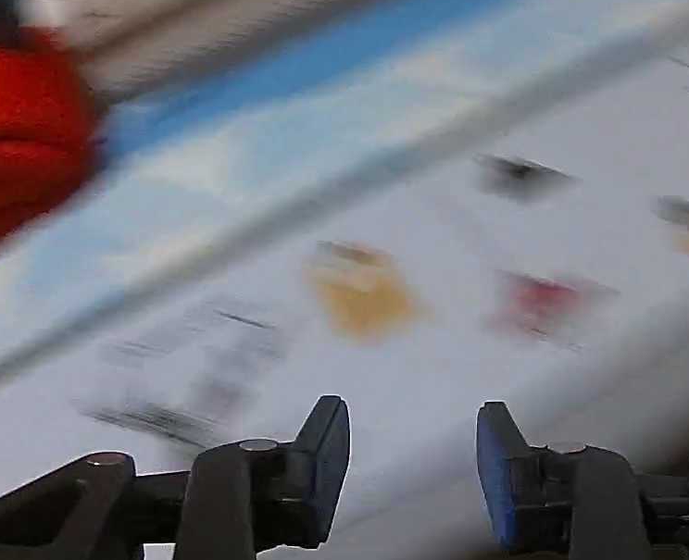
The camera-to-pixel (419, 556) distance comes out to 34.2 cm.
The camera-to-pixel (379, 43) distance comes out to 96.1 cm.
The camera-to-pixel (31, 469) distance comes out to 51.0 cm.
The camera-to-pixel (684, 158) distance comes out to 51.2 cm.
